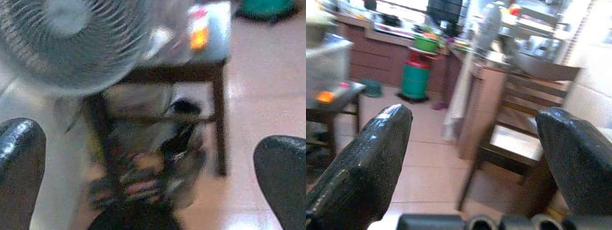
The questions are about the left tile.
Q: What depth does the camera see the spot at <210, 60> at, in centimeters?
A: 86.3
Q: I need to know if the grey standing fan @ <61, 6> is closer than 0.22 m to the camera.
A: nope
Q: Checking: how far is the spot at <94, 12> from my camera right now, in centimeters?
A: 49.6
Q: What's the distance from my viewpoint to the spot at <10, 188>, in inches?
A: 2.9
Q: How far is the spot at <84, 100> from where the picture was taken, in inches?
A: 26.8
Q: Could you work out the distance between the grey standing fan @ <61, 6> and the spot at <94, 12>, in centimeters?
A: 4.7
